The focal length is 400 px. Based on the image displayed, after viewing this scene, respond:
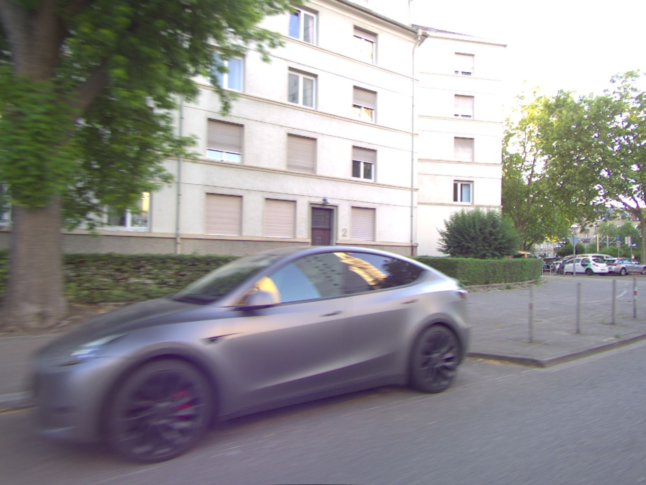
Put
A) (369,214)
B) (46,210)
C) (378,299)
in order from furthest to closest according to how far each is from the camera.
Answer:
(369,214)
(46,210)
(378,299)

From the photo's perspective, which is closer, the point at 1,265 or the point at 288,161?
the point at 1,265

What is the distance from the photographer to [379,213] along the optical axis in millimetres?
21410

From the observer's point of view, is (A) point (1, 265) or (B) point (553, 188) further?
(B) point (553, 188)

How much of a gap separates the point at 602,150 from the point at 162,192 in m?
32.3

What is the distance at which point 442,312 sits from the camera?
4508 millimetres

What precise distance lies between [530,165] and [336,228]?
4630 cm

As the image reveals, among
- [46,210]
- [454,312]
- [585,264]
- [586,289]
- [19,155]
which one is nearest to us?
[454,312]

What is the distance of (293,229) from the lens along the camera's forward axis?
18.7 metres

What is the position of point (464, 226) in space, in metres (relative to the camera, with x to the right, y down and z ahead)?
(7.02, -0.74, 19.85)

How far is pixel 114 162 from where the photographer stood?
7982 mm

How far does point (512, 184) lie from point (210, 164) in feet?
139

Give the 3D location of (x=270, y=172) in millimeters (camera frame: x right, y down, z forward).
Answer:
(-2387, -3029, 17996)

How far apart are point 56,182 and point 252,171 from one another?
37.8 ft

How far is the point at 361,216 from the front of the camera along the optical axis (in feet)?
68.8

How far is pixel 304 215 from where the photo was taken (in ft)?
62.1

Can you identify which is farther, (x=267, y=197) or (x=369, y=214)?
(x=369, y=214)

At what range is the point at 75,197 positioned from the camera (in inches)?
334

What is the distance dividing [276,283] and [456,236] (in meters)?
16.8

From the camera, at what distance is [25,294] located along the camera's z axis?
257 inches

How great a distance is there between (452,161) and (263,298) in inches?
1109

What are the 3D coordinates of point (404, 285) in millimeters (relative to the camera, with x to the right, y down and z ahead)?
(918, 464, 4504)

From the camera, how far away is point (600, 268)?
32.5 m
